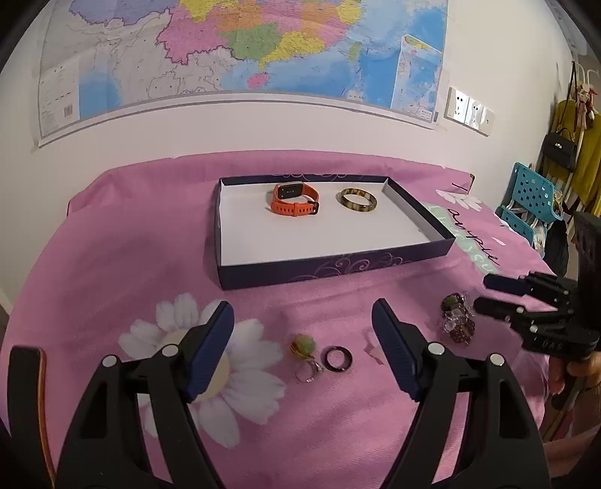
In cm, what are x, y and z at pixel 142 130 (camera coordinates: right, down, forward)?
(-28.4, -20.0, 30.4)

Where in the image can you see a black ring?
(338, 359)

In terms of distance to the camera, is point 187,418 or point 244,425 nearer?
point 187,418

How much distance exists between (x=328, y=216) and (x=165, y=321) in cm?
24.3

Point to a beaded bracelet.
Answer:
(456, 318)

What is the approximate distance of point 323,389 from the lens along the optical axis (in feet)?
0.468

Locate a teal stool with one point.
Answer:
(530, 203)

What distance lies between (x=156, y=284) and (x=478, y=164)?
0.880 m

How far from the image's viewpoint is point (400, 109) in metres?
0.413

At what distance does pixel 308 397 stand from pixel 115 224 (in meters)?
0.326

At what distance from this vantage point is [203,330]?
0.085m

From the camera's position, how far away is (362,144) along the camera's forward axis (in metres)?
0.448

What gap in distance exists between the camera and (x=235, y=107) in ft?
1.114

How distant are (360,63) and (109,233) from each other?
51.0 cm

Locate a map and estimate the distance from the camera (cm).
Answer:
(240, 49), 27.3 cm

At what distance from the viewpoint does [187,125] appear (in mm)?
332

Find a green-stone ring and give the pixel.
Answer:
(303,345)

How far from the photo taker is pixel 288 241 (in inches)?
10.58

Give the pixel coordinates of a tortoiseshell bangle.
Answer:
(358, 200)

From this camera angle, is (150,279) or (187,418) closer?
(187,418)

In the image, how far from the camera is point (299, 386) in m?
0.143

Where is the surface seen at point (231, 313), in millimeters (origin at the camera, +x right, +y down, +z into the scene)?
(-35, 36, 109)
